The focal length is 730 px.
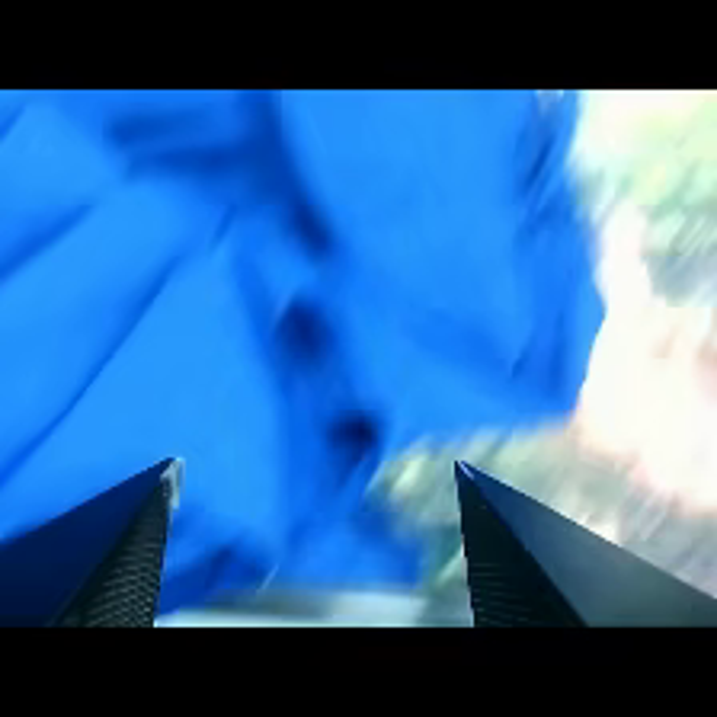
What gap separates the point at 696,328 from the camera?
0.337 metres
